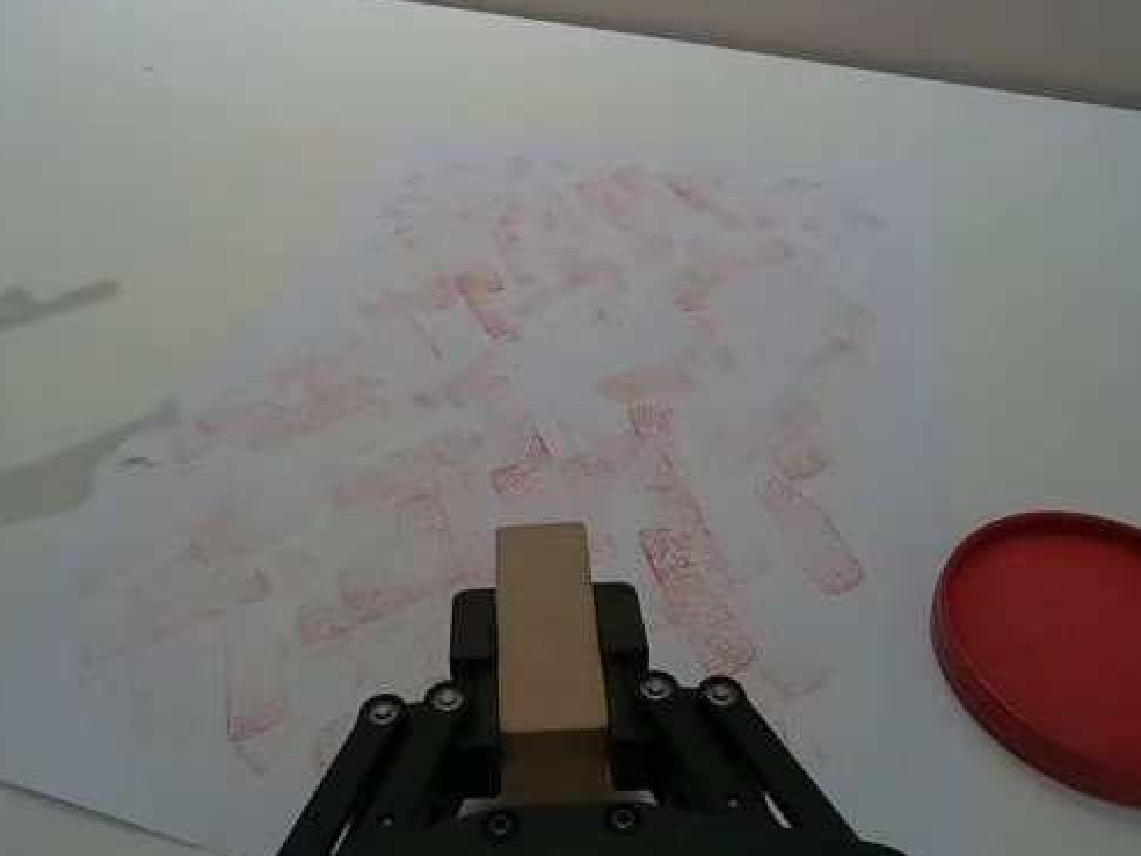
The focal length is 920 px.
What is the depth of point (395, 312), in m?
0.284
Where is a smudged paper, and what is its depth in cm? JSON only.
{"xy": [680, 358], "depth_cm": 26.1}
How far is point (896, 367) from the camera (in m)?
0.256
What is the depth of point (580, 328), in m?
0.274
